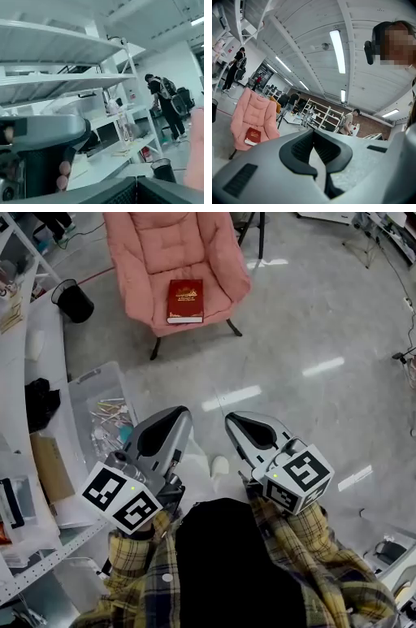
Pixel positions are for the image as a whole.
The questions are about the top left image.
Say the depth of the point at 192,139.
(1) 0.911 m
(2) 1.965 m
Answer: 1
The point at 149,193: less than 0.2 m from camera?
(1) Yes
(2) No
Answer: 1
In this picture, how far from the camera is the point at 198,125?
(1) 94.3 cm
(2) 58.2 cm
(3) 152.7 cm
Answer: 1
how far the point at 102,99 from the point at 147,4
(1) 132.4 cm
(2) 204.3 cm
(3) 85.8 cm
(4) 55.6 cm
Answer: 2
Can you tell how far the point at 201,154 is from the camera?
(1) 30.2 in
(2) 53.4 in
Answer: 1
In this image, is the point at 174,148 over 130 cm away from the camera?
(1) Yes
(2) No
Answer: 1
